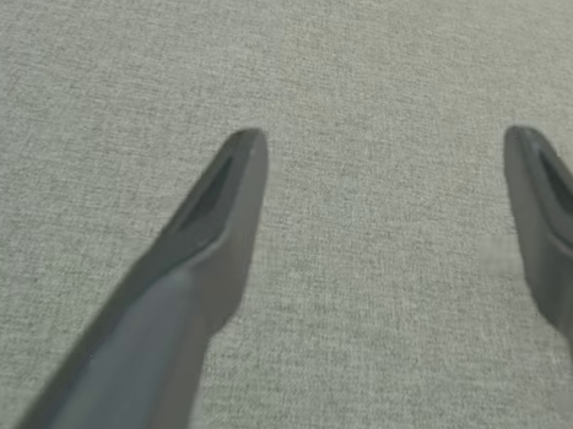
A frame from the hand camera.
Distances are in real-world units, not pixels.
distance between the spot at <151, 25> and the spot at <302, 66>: 7.0 centimeters
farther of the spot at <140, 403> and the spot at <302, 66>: the spot at <302, 66>
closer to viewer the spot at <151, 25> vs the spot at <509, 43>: the spot at <151, 25>
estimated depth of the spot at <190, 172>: 22.9 centimeters
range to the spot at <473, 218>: 23.9 centimeters
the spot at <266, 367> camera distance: 19.6 centimeters
